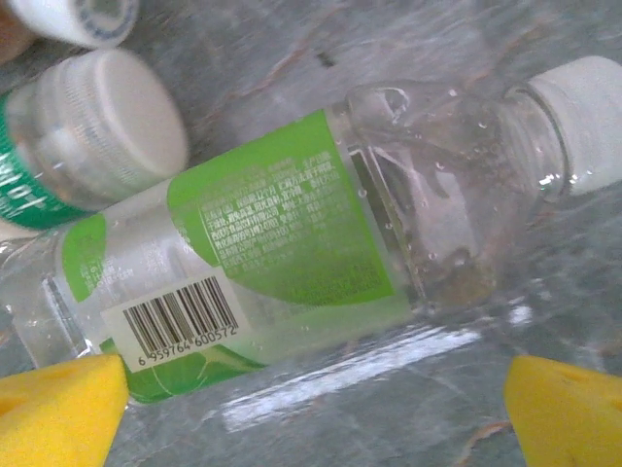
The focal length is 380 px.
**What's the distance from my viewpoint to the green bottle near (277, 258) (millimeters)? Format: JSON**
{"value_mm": 86}

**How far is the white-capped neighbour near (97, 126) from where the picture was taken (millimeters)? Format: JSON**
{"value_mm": 99}

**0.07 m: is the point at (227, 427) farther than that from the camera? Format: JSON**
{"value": true}

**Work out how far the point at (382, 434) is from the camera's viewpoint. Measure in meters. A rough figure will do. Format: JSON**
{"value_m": 0.15}

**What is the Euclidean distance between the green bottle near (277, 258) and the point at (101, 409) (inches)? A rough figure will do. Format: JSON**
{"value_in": 2}

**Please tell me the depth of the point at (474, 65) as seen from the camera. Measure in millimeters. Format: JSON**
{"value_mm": 124}

